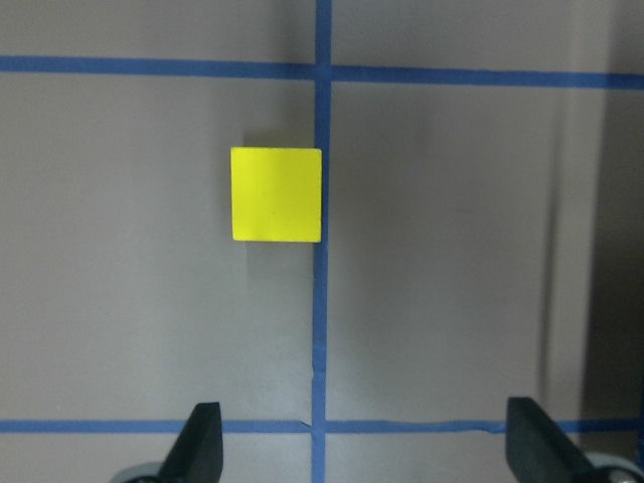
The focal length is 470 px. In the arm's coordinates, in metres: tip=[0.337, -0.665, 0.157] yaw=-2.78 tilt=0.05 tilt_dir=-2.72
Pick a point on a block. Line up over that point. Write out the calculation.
Block: pixel (276, 181)
Going straight down, the gripper lands at: (333, 301)
Offset right in the picture ≈ -0.033 m
Offset up in the picture ≈ 0.082 m
Picture right, in the arm's axes = (cos(yaw), sin(yaw)) = (cos(-2.78), sin(-2.78)) = (-0.935, -0.354)
Picture up, in the arm's axes = (-sin(yaw), cos(yaw)) = (0.354, -0.935)
Move = offset right · picture right + offset up · picture up = -0.033 · (-0.935, -0.354) + 0.082 · (0.354, -0.935) = (0.060, -0.065) m
Target = tip + move = (0.337, -0.665) + (0.060, -0.065) = (0.397, -0.730) m
Distance to move = √(0.060² + (-0.065)²) = 0.088 m
Lined up to begin with (within 0.02 m)? 0.088 ≥ 0.02, so no
